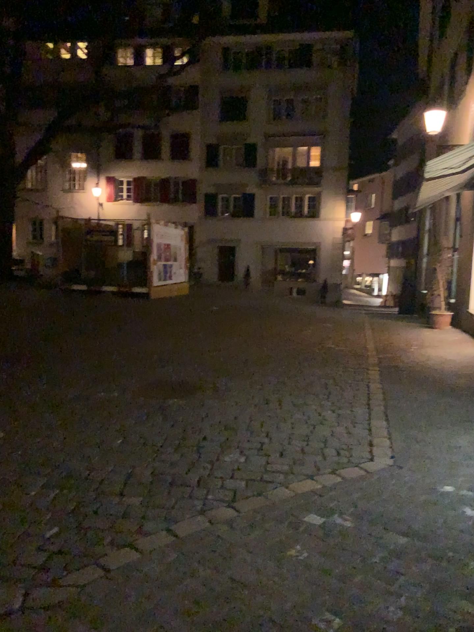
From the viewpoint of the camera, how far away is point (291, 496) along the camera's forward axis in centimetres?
312

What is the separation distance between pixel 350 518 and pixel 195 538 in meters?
0.85

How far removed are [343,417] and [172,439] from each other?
1.51 meters

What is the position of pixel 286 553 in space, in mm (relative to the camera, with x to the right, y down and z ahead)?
(243, 1179, 2533)

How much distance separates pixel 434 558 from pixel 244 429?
199cm

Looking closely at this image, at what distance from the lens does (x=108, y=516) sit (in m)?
2.88

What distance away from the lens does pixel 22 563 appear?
2.44 m

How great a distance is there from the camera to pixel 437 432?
416cm

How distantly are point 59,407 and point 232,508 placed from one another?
7.58ft

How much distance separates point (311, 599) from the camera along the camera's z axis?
7.23 ft

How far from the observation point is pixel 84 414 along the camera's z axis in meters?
4.49

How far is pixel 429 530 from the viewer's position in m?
2.72

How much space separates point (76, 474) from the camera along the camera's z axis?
3.39m

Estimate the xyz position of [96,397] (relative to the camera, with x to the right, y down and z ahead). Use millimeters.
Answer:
(-1329, 841, 4984)

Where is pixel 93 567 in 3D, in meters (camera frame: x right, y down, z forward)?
(-0.66, 1.19, 2.42)

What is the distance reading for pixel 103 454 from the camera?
3.71 metres
